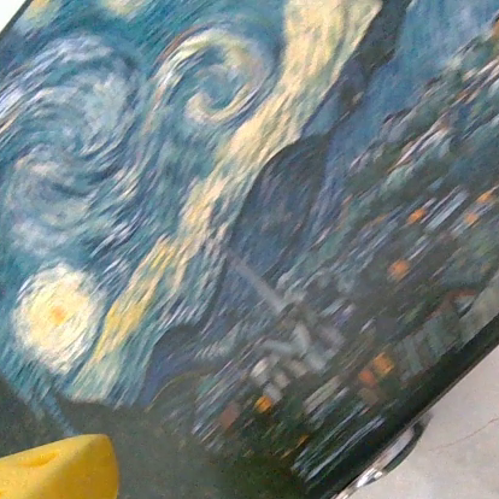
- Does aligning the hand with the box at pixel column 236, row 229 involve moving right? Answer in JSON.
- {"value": false}
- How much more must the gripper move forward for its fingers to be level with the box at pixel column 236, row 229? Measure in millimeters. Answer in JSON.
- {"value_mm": 52}
